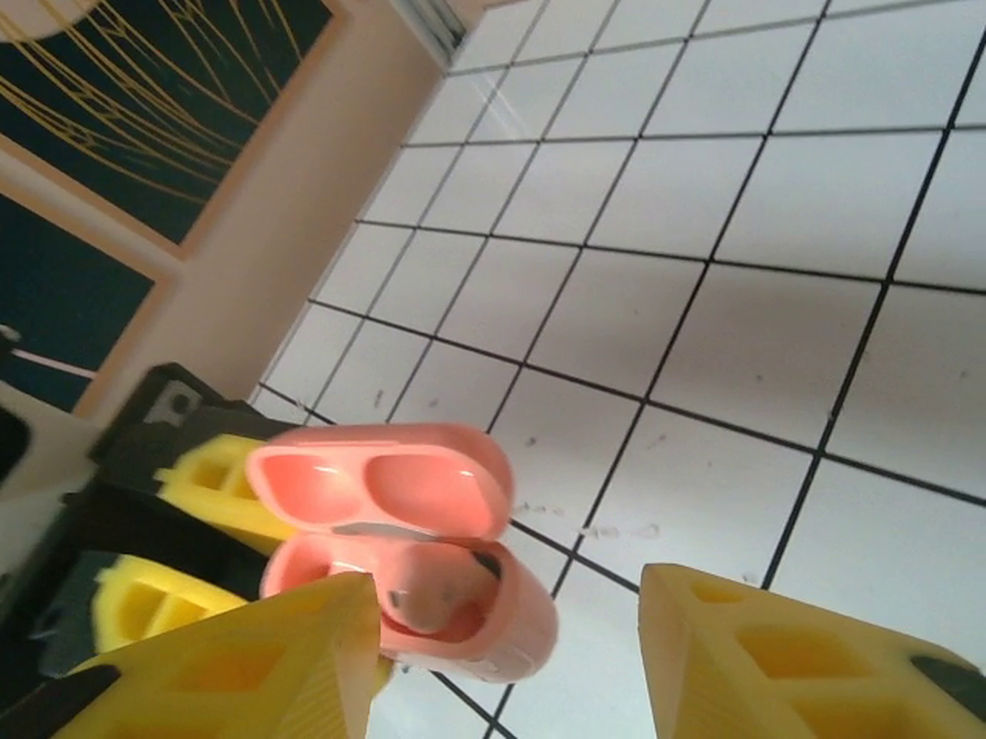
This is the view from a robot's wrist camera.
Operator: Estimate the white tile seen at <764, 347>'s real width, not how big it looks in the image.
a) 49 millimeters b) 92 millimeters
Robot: b) 92 millimeters
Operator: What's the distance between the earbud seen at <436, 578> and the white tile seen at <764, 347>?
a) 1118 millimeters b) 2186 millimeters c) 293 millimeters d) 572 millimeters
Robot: c) 293 millimeters
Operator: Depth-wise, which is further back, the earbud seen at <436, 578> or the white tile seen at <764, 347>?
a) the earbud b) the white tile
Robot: b) the white tile
